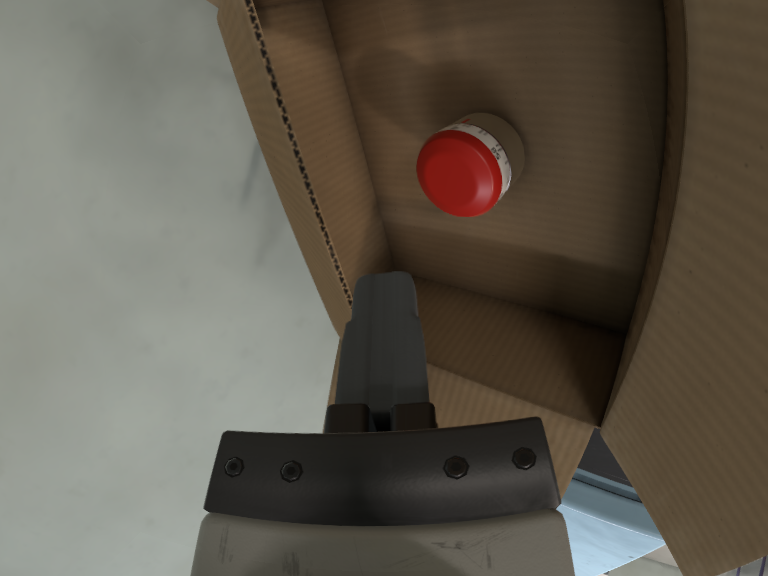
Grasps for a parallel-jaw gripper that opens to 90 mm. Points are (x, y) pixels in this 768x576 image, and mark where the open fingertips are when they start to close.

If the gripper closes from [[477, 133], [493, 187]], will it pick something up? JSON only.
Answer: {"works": false, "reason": "too_narrow"}

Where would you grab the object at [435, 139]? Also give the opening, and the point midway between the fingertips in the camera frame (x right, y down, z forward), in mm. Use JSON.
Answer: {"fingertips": [[433, 117], [511, 208]], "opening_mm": 83, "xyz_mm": [61, -86, 233]}

